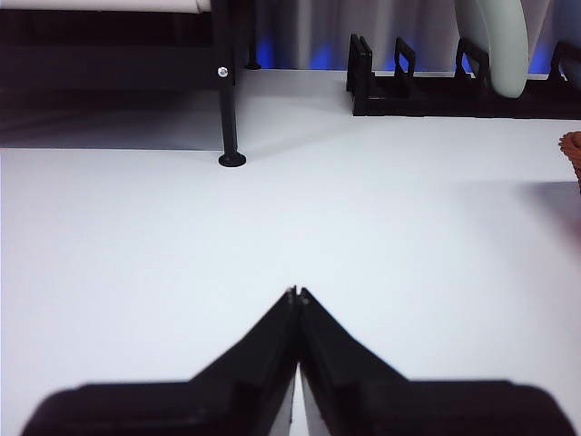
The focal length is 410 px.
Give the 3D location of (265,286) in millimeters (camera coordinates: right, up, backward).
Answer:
(-22, -48, -288)

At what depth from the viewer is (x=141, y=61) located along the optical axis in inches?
14.21

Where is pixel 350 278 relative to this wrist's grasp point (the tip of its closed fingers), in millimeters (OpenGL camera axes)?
(38, -16, -163)

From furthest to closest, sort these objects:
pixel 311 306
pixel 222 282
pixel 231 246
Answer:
pixel 231 246 > pixel 222 282 > pixel 311 306

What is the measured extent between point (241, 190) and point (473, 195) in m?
0.22

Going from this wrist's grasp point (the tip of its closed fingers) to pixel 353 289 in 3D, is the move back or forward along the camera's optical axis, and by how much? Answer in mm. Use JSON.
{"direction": "forward", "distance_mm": 154}

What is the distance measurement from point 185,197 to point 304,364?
0.30m

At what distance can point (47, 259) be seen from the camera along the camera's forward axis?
30.8 cm

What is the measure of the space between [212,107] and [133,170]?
18.7 cm

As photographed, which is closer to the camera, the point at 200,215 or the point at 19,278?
the point at 19,278

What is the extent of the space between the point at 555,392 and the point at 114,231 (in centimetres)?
32.2

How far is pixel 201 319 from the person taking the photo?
10.36 inches

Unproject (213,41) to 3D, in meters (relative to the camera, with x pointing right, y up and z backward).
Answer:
(-0.074, 0.156, -0.364)

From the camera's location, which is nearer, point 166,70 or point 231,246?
point 231,246

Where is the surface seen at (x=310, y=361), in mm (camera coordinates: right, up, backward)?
(3, -33, -95)

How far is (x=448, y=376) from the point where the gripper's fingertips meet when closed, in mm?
145

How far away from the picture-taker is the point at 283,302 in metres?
0.12

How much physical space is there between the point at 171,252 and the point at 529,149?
410mm

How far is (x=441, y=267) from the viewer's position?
0.31 m

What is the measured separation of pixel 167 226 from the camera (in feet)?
1.13

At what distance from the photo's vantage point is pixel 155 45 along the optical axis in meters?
0.35

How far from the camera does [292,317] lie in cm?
10.8

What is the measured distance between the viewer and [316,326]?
0.10m

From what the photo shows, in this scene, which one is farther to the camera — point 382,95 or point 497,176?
point 382,95

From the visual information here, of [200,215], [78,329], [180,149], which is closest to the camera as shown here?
[78,329]

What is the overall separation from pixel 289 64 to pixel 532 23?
42.7 centimetres

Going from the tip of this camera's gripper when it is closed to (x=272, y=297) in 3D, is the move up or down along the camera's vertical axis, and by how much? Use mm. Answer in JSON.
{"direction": "down", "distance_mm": 27}
